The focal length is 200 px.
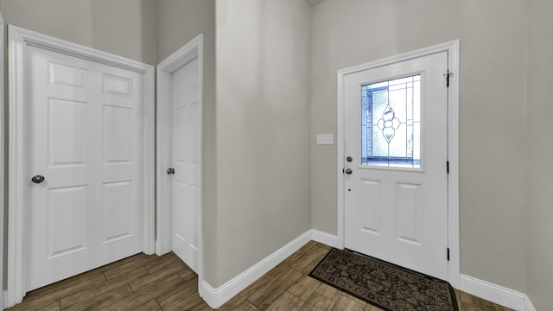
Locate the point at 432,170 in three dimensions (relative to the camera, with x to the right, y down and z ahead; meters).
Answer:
(1.39, 0.13, 1.82)

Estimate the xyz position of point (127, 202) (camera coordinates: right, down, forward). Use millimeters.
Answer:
(-1570, 496, 2150)

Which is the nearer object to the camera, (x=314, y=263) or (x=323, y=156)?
(x=314, y=263)

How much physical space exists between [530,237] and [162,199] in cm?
314

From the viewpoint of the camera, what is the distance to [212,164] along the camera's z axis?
1564 mm

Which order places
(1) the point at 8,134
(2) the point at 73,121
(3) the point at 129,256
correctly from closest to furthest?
(1) the point at 8,134 → (2) the point at 73,121 → (3) the point at 129,256

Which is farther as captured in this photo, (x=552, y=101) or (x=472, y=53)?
(x=472, y=53)

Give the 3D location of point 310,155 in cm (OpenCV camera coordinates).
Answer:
(44, -1, 262)

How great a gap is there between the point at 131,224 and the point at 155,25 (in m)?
2.18

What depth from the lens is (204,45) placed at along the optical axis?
64.0 inches

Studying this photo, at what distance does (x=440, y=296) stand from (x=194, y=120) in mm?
2538

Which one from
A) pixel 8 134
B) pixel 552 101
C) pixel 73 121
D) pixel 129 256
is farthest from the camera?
pixel 129 256

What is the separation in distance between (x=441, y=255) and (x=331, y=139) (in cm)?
147

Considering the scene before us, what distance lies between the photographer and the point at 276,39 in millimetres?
2094

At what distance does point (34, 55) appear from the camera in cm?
165

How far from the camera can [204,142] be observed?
5.37 ft

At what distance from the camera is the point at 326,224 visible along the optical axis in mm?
2490

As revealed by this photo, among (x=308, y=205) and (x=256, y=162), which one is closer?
(x=256, y=162)

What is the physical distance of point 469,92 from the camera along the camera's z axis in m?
1.64

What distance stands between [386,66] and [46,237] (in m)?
3.42

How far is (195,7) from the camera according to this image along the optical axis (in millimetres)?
1736

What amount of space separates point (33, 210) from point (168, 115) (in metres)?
1.33

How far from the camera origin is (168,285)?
1.76 metres
